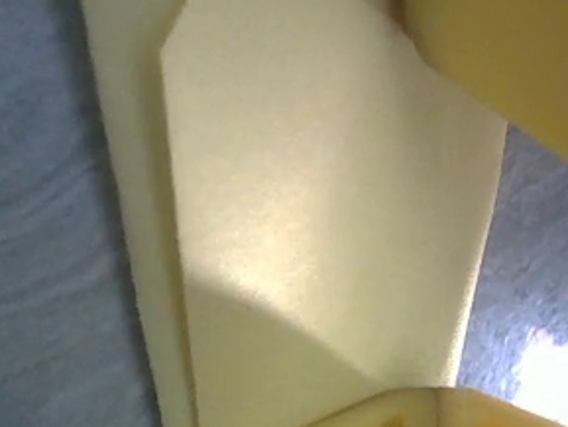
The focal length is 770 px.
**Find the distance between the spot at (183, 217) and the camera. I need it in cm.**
6.7 centimeters

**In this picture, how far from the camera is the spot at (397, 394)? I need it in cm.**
8.8 centimeters

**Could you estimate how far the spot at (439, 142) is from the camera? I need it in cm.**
8.4 centimeters

